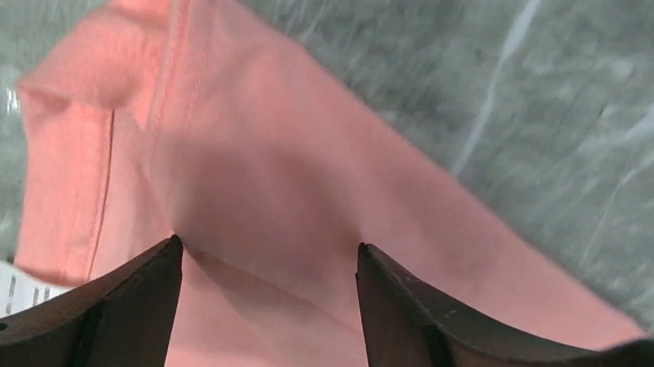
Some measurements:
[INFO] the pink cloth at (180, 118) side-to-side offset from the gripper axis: left: 3.0 cm
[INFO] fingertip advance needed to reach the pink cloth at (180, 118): 3.2 cm
